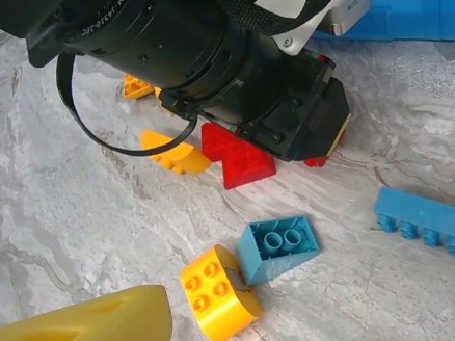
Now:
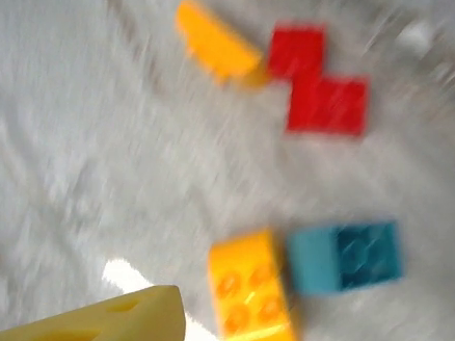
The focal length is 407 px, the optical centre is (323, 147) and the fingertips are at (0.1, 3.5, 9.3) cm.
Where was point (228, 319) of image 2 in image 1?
[195, 305]
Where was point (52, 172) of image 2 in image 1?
[84, 273]
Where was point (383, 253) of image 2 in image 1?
[298, 236]
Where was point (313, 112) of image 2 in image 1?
[237, 167]
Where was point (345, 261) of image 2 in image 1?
[266, 245]
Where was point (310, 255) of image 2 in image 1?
[245, 251]
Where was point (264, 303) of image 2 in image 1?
[215, 286]
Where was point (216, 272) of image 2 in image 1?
[184, 280]
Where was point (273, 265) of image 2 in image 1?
[219, 263]
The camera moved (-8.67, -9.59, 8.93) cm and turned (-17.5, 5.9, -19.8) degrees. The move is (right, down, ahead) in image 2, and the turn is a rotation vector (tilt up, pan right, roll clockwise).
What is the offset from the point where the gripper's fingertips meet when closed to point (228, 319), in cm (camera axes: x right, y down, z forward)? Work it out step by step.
Match in image 1: (195, 305)
Lens distortion: small
Without the rotation = (195, 305) rotated by (17.5, -5.9, 19.8) degrees = (131, 121)
Shift in y = 121 - 319 = -198 px
Pixels from centre = 121 - 147 = -26 px
Depth = (focal length * move down - pixels from centre * move ahead) / shift = (407 * (-9.59) - (-26) * 8.93) / (-198) = (-3903.13 - (-232.18)) / (-198) = -3670.95 / (-198) = 18.5 cm
Right of the camera = (x - centre x) * depth / focal length = (228 - 323) * 18.5 / 407 = -4.3 cm
Down from the camera = (y - centre y) * depth / focal length = (319 - 147) * 18.5 / 407 = 7.8 cm
Offset = (right, down, depth) - fingertips = (-4.3, 7.8, 18.5) - (0.1, 3.5, 9.3) = (-4.4, 4.3, 9.2) cm
Between the fingers? no
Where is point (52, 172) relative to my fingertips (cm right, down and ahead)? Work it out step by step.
Match in image 1: (84, 273)
Lens distortion: small
Without the rotation = (84, 273) rotated by (17.5, -5.9, 19.8) degrees = (20, 52)
Shift in y = 52 - 172 = -120 px
Pixels from centre = 52 - 147 = -95 px
Depth = (focal length * move down - pixels from centre * move ahead) / shift = (407 * (-9.59) - (-95) * 8.93) / (-120) = (-3903.13 - (-848.35)) / (-120) = -3054.78 / (-120) = 25.5 cm
Right of the camera ≈ -17.2 cm
Down from the camera ≈ 1.6 cm
Offset = (right, down, depth) - fingertips = (-17.2, 1.6, 25.5) - (0.1, 3.5, 9.3) = (-17.3, -1.9, 16.2) cm
Between the fingers? no
